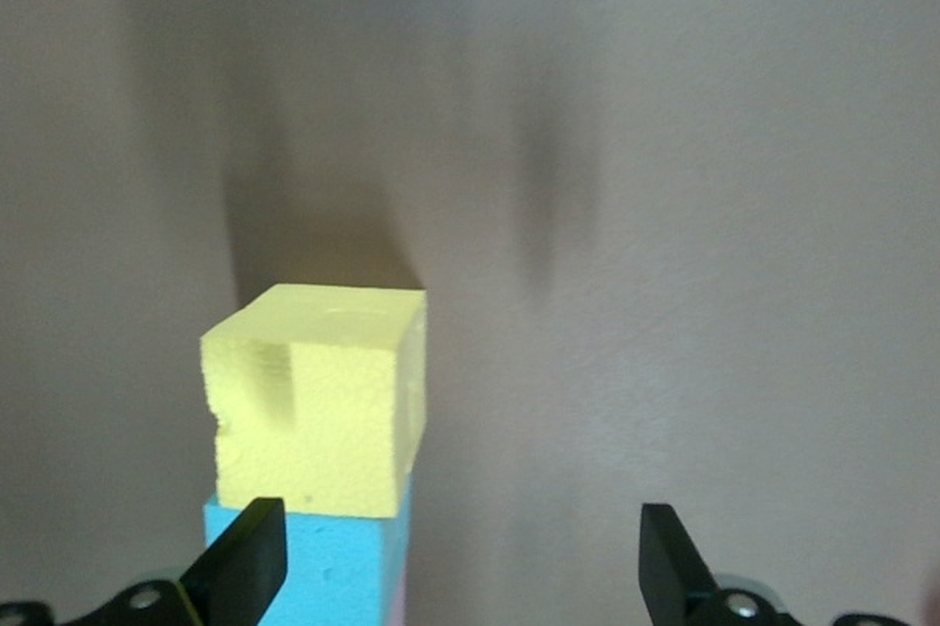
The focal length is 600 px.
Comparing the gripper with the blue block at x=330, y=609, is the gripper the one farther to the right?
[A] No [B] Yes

[B] Yes

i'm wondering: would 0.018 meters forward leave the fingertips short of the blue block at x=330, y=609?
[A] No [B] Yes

[B] Yes

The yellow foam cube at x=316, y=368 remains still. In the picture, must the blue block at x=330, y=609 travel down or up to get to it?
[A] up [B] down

[A] up

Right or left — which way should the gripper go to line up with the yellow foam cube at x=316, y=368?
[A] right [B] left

[B] left

